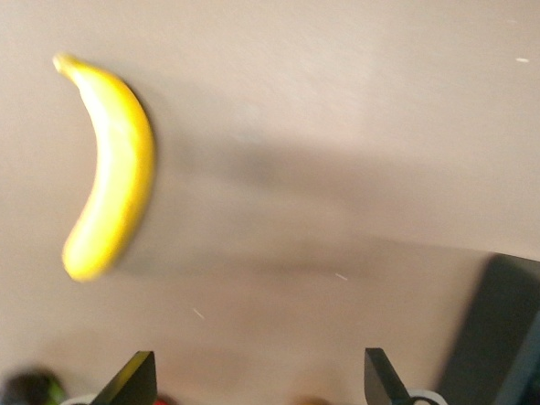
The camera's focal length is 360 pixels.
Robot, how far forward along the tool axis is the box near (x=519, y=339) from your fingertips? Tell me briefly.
8.0 cm forward.
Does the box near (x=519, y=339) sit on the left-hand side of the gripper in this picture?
No
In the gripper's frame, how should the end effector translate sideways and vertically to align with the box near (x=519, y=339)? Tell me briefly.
Shift 17.5 cm right and 2.6 cm down.
